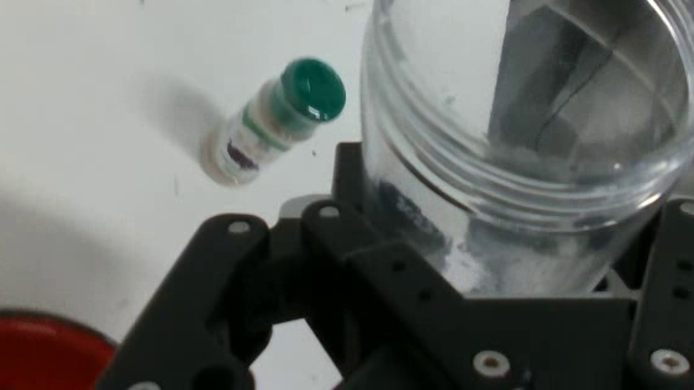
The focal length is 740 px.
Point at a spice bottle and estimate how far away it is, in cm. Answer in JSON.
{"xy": [304, 99], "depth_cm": 37.8}
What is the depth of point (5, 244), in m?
0.37
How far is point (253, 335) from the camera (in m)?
0.14
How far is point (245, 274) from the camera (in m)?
0.13
